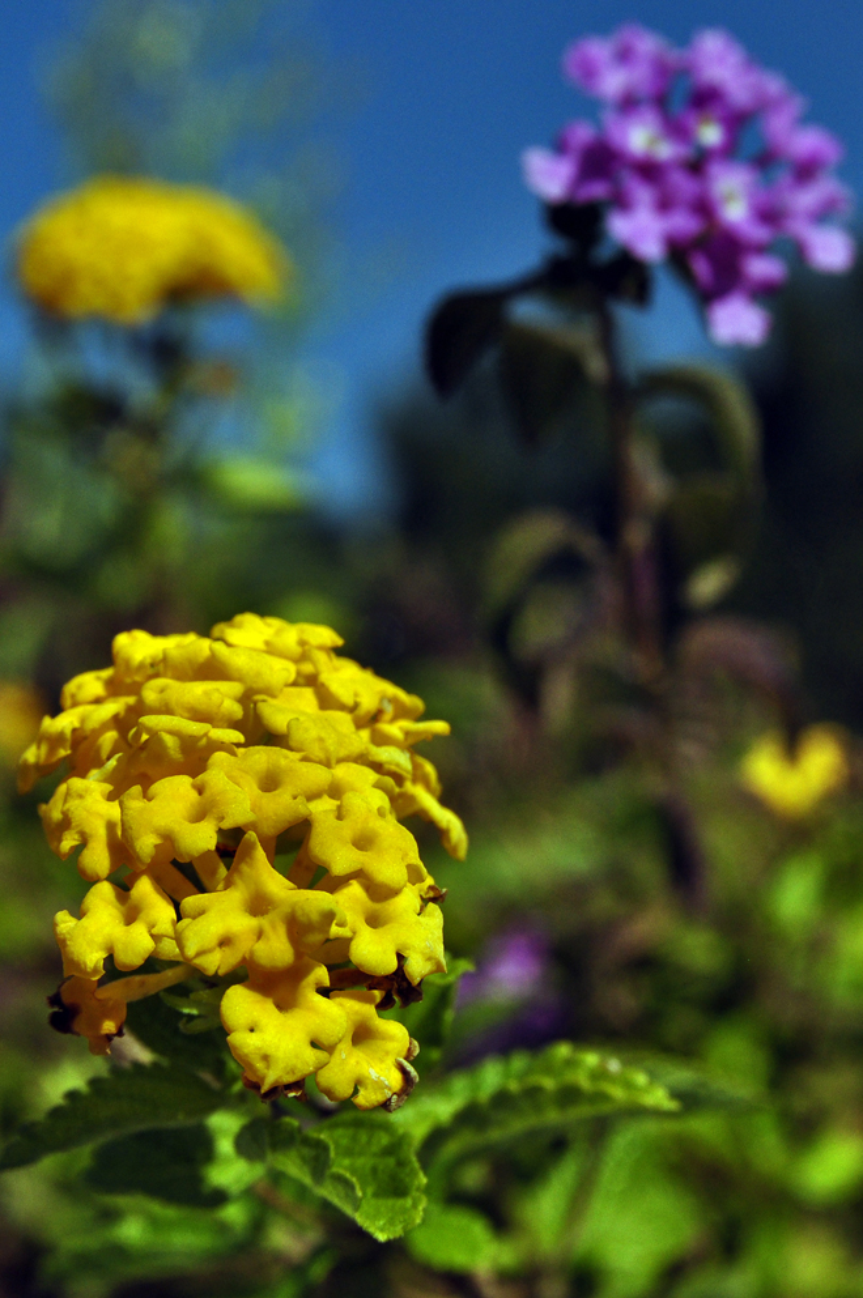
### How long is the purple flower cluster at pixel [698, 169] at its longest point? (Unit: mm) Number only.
32

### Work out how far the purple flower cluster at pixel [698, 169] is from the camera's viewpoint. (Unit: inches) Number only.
6.5

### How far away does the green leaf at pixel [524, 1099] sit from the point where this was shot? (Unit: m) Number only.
0.122

